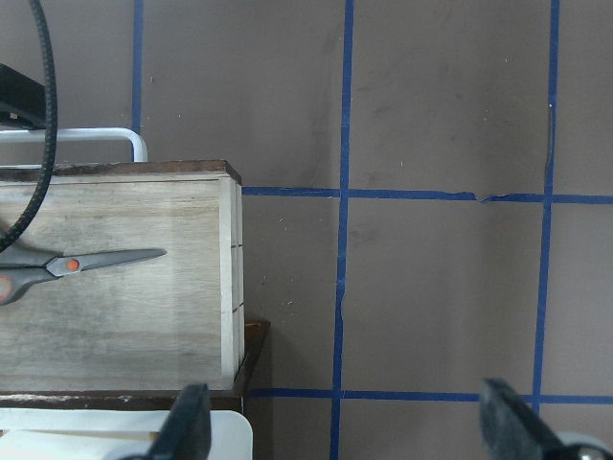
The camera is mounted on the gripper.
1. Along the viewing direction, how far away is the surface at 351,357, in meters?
About 0.527 meters.
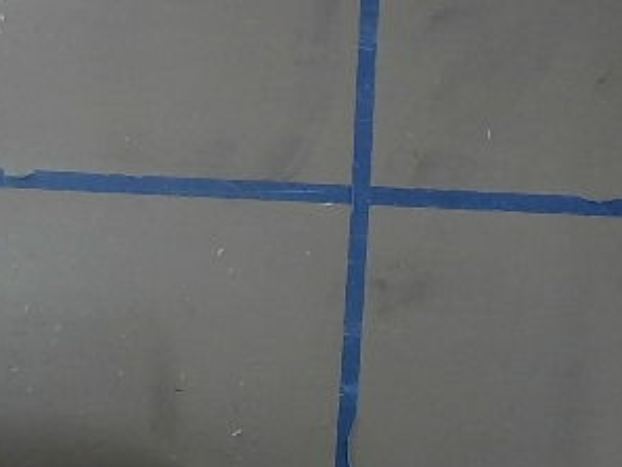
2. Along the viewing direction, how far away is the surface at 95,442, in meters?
About 0.515 meters.
